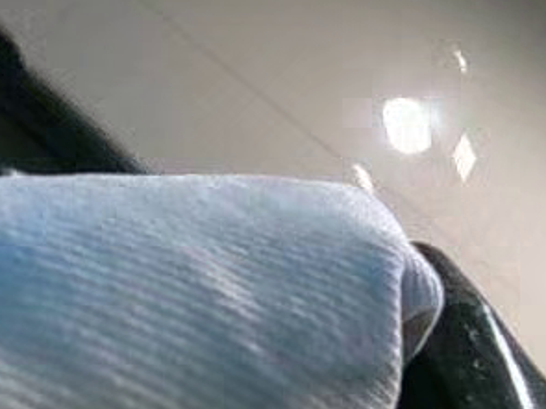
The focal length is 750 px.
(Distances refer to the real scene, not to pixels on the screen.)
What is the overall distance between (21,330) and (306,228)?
26 mm

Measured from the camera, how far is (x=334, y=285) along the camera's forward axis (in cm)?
6.3

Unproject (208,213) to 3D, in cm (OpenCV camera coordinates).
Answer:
(-0.6, 0.1, 6.7)

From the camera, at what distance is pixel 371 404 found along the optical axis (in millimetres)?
61

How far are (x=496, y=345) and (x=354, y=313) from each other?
0.014 meters

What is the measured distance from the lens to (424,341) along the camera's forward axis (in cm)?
6.7

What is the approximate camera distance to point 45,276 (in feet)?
0.192

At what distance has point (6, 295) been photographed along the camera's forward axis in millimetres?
57

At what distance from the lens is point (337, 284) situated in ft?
0.207

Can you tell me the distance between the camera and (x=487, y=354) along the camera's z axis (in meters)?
0.065

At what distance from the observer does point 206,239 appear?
6.4 cm

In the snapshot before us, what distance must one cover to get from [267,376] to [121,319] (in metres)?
0.012

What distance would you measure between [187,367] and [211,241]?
1.2 centimetres

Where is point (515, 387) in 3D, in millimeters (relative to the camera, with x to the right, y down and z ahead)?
(20, 15, 63)

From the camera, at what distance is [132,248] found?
0.061 meters

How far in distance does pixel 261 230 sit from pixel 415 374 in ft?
0.061

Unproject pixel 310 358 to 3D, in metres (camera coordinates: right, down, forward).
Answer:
(0.003, 0.012, 0.059)
